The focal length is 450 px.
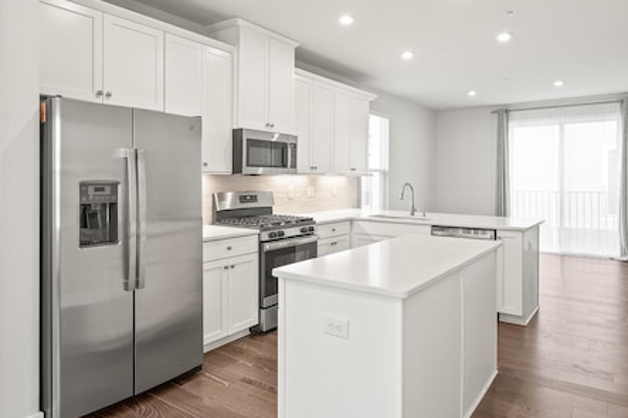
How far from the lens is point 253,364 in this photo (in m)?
3.26

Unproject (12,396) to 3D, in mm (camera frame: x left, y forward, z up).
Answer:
(1524, 2385, -942)

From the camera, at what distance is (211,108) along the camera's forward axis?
150 inches

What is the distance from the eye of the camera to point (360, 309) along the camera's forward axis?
185cm

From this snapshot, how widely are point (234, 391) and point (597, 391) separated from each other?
2224mm

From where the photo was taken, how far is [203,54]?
146 inches

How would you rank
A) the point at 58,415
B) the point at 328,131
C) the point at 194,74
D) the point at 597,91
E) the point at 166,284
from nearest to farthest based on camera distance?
the point at 58,415
the point at 166,284
the point at 194,74
the point at 328,131
the point at 597,91

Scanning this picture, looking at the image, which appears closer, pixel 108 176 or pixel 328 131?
pixel 108 176

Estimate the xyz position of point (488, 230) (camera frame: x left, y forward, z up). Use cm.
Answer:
(-159, 412, -19)

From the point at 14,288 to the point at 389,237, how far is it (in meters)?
3.28

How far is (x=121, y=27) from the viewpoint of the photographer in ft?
10.1

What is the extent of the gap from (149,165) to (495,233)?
3.00 meters

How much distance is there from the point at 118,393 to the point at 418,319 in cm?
183

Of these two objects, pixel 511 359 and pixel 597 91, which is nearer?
pixel 511 359

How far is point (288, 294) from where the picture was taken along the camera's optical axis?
81.5 inches

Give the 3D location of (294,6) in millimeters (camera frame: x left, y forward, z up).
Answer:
(161, 3647, 1662)

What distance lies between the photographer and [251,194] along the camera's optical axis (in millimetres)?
4532

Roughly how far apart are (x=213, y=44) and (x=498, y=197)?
246 inches

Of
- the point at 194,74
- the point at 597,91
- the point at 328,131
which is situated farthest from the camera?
the point at 597,91

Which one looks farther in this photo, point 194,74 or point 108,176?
point 194,74

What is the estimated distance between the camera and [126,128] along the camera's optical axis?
262cm

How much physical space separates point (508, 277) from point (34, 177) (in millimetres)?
3669

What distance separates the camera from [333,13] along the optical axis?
381cm
